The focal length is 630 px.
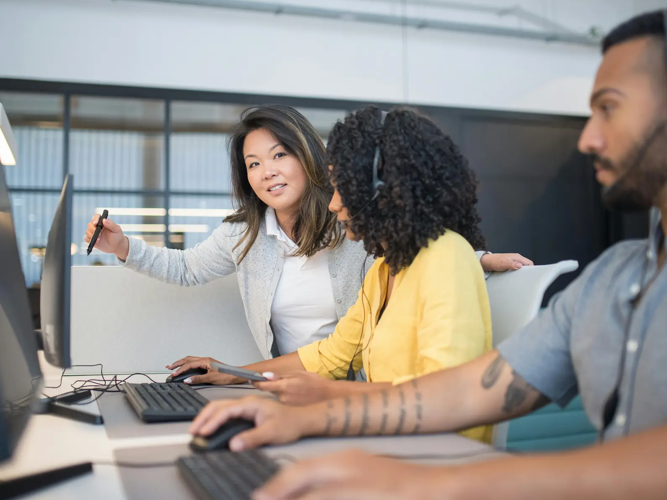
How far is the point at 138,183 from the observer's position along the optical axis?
4437 mm

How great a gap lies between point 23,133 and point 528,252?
12.9ft

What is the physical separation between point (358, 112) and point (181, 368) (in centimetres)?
74

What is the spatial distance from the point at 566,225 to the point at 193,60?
3.35m

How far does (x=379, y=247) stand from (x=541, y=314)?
0.50 metres

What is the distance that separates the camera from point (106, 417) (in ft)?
3.63

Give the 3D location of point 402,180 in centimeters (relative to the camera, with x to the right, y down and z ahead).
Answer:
(14, -14, 127)

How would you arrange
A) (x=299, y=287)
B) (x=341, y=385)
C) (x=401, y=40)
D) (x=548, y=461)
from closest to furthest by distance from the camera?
1. (x=548, y=461)
2. (x=341, y=385)
3. (x=299, y=287)
4. (x=401, y=40)

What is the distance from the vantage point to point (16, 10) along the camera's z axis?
418cm

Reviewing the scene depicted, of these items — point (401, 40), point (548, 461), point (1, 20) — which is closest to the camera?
point (548, 461)

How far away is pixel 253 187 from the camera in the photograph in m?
1.93

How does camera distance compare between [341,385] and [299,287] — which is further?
[299,287]

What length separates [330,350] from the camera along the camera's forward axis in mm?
1528

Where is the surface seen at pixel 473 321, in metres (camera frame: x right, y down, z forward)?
(0.25, 0.13, 1.10)

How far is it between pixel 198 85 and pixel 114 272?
2861 mm

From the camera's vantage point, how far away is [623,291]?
79 cm

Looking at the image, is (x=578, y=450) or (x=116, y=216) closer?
(x=578, y=450)

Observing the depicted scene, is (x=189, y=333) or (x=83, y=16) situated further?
(x=83, y=16)

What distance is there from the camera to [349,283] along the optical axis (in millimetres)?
1854

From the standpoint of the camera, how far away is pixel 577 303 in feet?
2.85

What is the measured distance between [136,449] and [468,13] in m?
5.00

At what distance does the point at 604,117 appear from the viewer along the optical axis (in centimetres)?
76

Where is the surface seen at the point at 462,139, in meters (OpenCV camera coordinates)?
(1.05, -0.90, 5.09)
